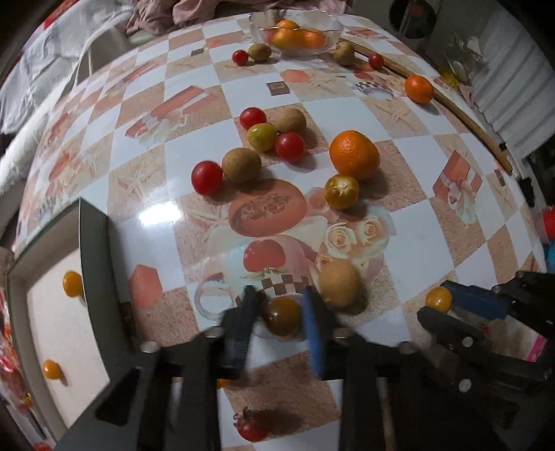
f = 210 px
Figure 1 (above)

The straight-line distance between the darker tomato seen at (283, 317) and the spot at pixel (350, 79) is 10.0 in.
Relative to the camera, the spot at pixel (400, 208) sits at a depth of 5.8 in.
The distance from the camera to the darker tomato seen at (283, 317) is 4.3 in.
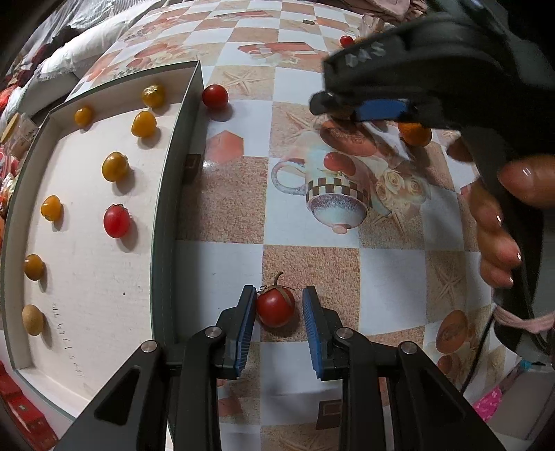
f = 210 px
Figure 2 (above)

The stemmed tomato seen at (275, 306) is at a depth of 4.3 in.
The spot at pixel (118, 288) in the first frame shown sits 5.0 in from the camera.
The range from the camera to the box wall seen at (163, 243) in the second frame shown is 4.0 in.
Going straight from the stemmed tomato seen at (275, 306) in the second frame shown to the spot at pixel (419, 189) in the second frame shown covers 6.4 in.
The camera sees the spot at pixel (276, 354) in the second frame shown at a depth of 4.8 in.
